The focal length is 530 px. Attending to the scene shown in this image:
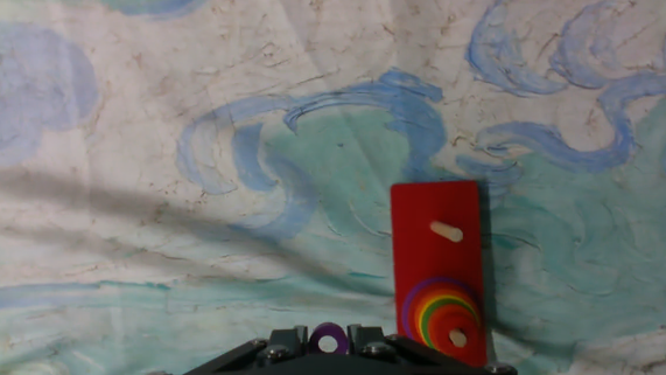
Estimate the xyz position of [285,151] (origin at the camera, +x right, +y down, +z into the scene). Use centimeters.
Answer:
(-3.3, -2.5, 36.2)

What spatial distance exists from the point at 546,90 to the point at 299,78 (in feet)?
0.55

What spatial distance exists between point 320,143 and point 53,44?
7.66 inches

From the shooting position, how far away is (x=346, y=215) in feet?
1.19

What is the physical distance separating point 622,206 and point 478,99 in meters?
0.12

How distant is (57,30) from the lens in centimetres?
36.4

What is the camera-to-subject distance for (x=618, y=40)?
1.168 ft

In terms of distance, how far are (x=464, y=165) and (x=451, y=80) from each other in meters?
0.06

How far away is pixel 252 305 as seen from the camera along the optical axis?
0.37 meters

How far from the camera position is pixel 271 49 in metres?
0.36

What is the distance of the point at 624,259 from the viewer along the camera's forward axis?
1.181 ft

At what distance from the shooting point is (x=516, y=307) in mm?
362

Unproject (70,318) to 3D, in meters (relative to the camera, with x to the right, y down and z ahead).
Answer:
(-0.182, 0.091, 0.369)

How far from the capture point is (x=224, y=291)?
1.199ft

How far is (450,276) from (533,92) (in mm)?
136

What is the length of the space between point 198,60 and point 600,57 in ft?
0.89

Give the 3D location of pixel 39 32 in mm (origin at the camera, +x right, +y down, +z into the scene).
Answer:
(-201, -106, 364)

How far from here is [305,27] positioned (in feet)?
1.18
